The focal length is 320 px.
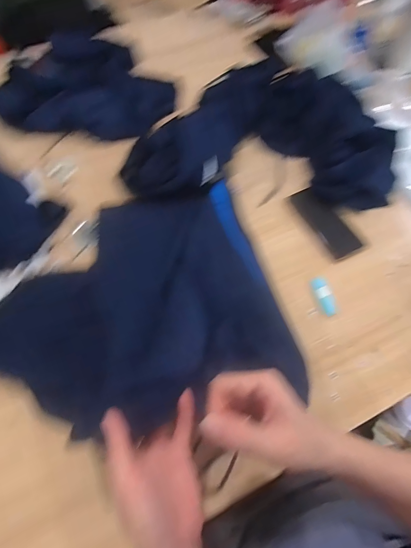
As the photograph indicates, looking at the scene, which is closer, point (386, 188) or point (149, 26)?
point (386, 188)

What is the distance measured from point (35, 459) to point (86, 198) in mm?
460

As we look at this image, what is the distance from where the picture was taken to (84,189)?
0.650m

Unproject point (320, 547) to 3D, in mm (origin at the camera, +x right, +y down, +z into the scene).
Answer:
(119, 283, 327)

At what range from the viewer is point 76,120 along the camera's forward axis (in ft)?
2.405

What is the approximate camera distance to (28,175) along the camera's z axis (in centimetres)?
66.4

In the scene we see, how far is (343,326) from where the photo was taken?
1.704 feet

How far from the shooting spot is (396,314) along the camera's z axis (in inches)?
20.67

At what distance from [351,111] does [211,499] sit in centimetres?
73.1

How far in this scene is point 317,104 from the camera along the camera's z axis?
651mm

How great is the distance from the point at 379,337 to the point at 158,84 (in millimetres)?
739

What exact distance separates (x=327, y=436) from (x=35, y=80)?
937mm

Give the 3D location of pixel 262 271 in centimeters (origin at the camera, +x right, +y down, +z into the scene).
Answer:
(10.1, -0.4, 56.5)

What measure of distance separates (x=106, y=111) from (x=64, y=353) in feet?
1.827

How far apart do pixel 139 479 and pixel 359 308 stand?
432 millimetres

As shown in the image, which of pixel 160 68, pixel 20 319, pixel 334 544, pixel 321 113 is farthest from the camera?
pixel 160 68

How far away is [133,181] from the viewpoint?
64.9cm

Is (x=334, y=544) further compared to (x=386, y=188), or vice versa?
(x=386, y=188)

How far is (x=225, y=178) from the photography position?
636 millimetres

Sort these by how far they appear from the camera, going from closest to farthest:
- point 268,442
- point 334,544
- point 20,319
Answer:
1. point 268,442
2. point 334,544
3. point 20,319

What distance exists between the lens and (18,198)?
591 mm

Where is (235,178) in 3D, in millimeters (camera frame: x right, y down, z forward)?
(62, -198, 655)

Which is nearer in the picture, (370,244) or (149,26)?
(370,244)
